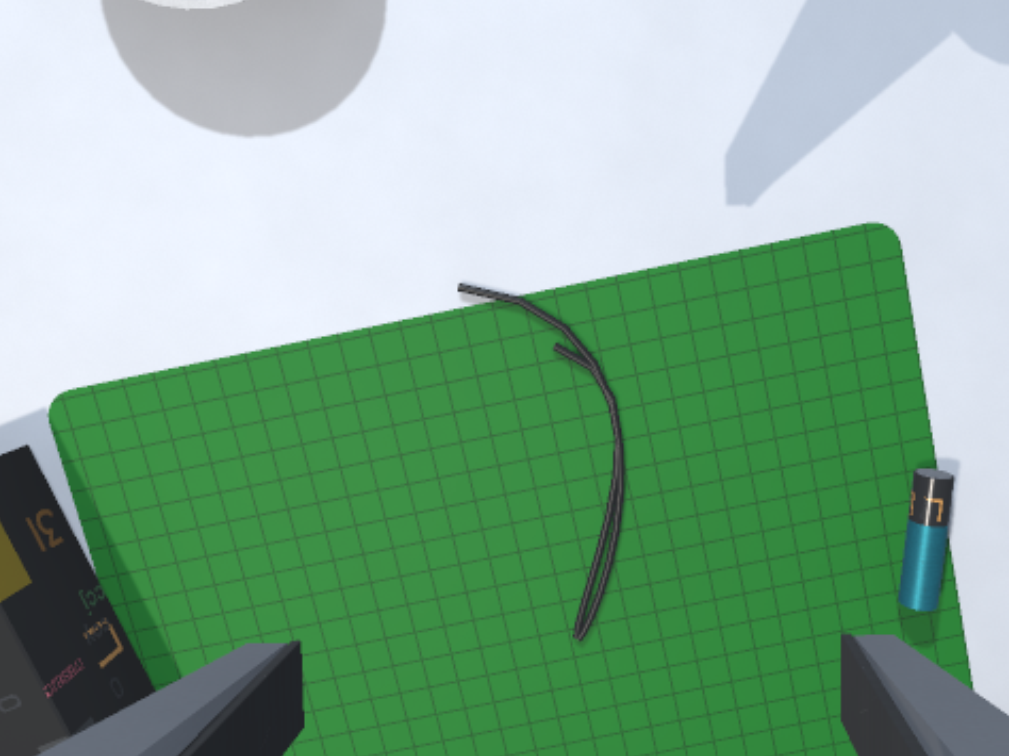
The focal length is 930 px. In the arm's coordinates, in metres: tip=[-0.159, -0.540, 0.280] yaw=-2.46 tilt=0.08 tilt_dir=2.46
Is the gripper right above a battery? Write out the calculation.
Battery: pixel (927, 539)
Going straight down, the gripper lands at: (600, 399)
Error right in the picture ~ 0.117 m
Error up in the picture ~ -0.051 m
Picture right, in the arm's axes = (cos(yaw), sin(yaw)) = (cos(-2.46), sin(-2.46)) = (-0.777, -0.630)
Picture up, in the arm's axes = (-sin(yaw), cos(yaw)) = (0.630, -0.777)
Move = error right * picture right + error up * picture up = 0.117 * (-0.777, -0.630) + (-0.051) * (0.630, -0.777) = (-0.123, -0.034) m
Target = tip + move = (-0.159, -0.540) + (-0.123, -0.034) = (-0.282, -0.574) m
Distance to move = sqrt((-0.123)**2 + (-0.034)**2) = 0.128 m
Lined up (within 0.02 m)? 0.128 >= 0.02, so no
